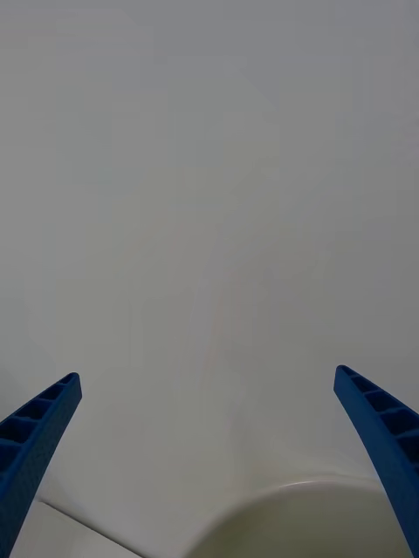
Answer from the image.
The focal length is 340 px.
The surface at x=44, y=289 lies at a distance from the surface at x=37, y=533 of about 464 mm.
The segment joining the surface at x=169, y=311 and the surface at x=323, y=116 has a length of 185 mm.
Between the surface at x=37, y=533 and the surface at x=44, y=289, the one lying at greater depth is the surface at x=37, y=533.
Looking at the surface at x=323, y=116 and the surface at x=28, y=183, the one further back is the surface at x=28, y=183.
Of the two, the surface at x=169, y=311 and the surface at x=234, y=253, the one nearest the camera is the surface at x=234, y=253.
